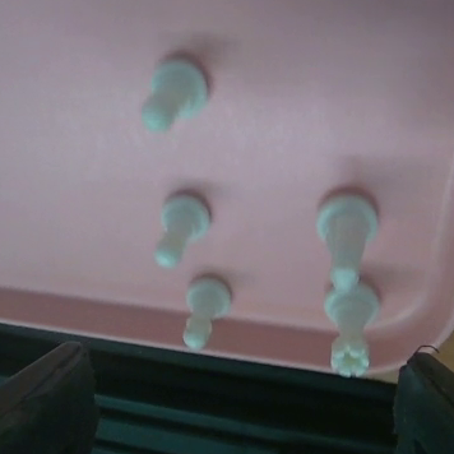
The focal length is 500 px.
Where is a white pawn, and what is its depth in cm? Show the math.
Pixel: (208, 295)
Endpoints: (204, 345), (210, 277)
Apparent span = sqrt((210 - 204)**2 + (345 - 277)**2) = 68 px
Actual span ~ 2.3 cm
Distance = focal length * actual span / apparent span = 500 * 2.3 / 68 = 16.9 cm
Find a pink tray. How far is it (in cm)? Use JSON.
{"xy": [366, 28], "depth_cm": 12.0}
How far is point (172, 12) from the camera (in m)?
0.127
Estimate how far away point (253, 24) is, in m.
0.125
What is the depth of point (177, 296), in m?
0.184
